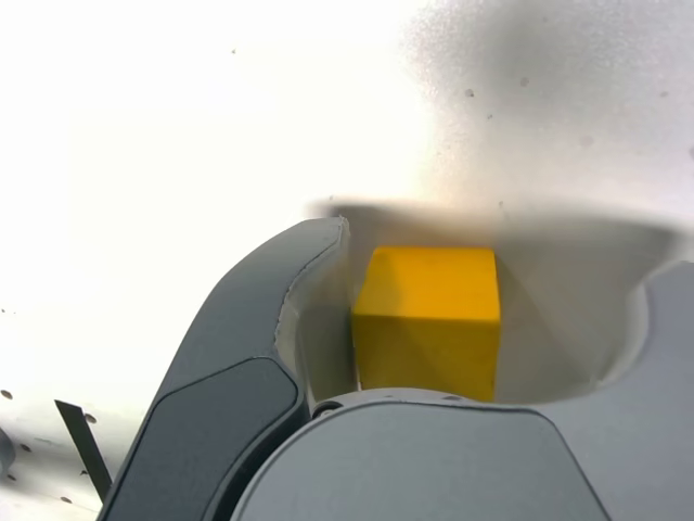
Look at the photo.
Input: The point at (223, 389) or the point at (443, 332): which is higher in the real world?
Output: point at (223, 389)
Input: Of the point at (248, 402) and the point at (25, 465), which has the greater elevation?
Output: point at (248, 402)
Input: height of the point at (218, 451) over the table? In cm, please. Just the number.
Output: 10
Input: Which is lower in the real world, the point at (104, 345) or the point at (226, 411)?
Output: point at (104, 345)
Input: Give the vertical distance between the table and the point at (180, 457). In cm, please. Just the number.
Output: 10
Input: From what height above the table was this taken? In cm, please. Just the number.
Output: 13
